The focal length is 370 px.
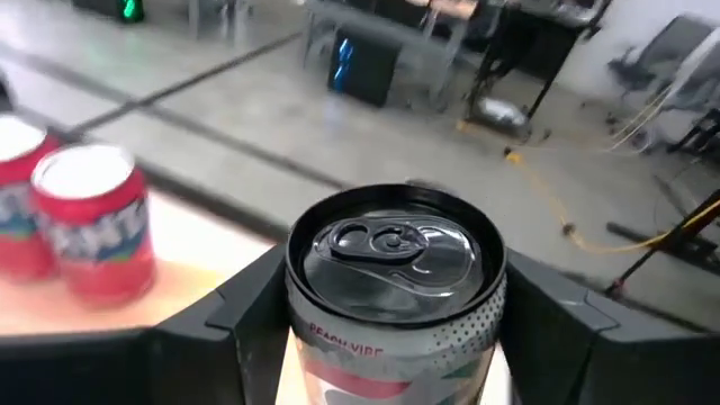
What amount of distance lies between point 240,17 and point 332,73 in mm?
1863

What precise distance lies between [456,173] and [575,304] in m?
2.45

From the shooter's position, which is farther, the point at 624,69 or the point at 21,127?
the point at 624,69

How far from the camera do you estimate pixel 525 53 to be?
3.00 metres

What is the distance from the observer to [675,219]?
8.645 feet

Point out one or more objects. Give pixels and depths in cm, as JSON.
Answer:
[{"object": "white can", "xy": [392, 294], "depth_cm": 8.3}]

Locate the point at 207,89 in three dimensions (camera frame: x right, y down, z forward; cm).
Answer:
(-106.9, -80.4, 259.3)

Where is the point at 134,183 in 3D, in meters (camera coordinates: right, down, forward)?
(-0.160, -0.014, 0.261)

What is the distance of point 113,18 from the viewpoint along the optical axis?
10.170 feet

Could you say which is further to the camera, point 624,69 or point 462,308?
point 624,69

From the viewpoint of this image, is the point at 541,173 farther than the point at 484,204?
Yes

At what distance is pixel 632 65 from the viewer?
11.442 feet

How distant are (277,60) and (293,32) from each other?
3.069 ft

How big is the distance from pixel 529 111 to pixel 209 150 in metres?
2.75

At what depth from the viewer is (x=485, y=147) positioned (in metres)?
2.84

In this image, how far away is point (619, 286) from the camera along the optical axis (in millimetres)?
1876

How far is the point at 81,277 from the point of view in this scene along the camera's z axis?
0.902 ft

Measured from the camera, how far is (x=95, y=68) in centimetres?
247.6
